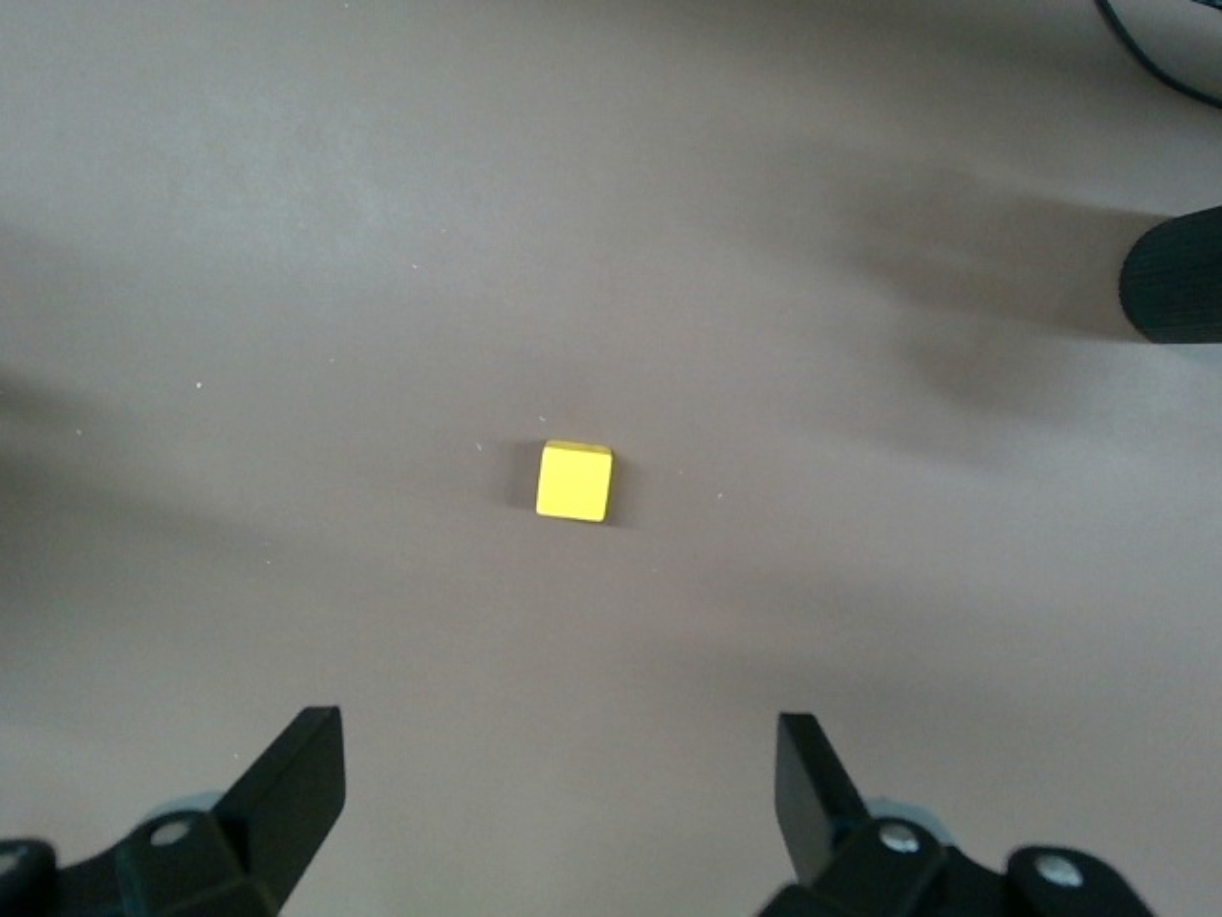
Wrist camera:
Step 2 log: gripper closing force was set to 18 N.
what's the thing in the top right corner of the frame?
a dark cable
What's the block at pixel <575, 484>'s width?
5.4 centimeters
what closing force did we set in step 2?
18 N
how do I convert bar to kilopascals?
Multiply the value in bar by 100 to get kilopascals.
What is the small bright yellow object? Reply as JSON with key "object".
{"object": "cube block"}
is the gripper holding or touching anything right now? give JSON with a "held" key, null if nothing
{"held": null}
